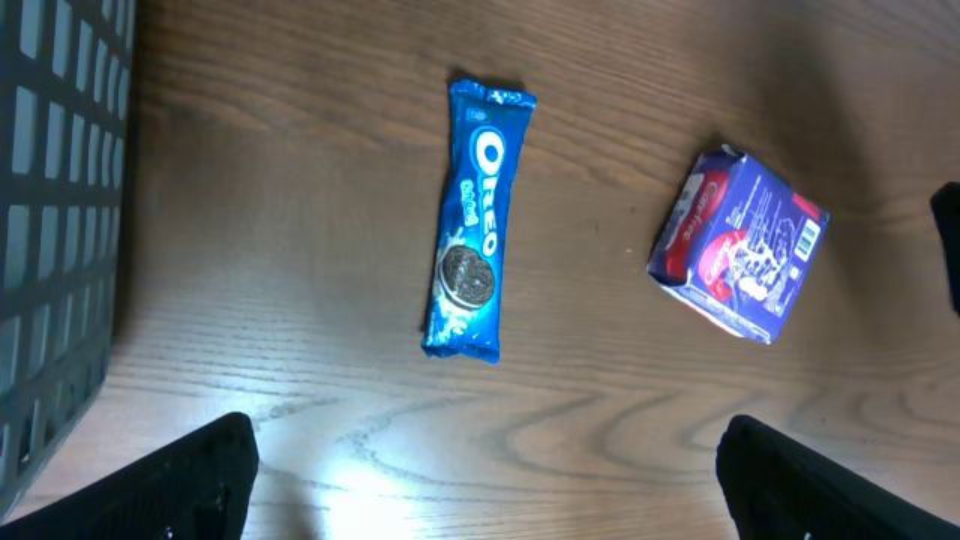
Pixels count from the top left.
Query: Could you tell me how far to the left or right the barcode at (812,230) is from the fingers? Roughly is fine.
Result: Around 280 mm to the right.
Query: lateral delta fingertips to the Oreo packet at (491,111)
Roughly is fine.
Result: It comes to 5 mm to the right.
Query: What's the depth of the barcode at (812,230) in this frame? Roughly is fine.
Result: About 411 mm from the camera.
Query: Please tell me if, in the camera image, the end effector must shift up or down to be aimed at the Oreo packet at (491,111).
Result: That's a move up.
Query: Please estimate how far the Oreo packet at (491,111) lies ahead of the gripper tips along its pointing axis. Roughly is fine.
Result: 286 mm ahead.
